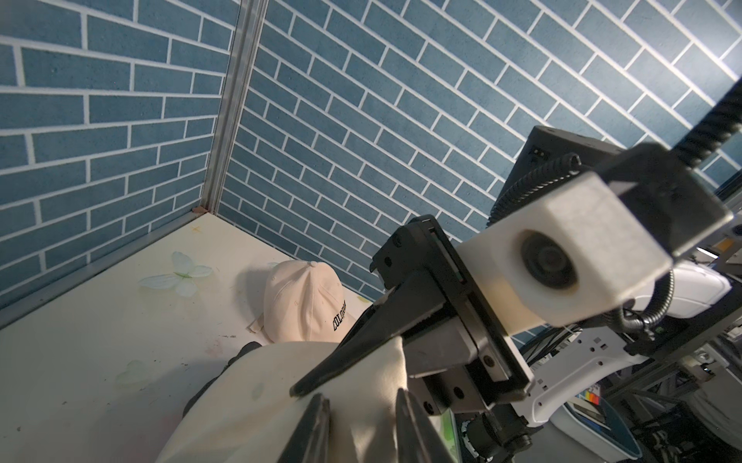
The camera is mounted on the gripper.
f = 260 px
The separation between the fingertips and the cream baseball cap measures 41 cm.
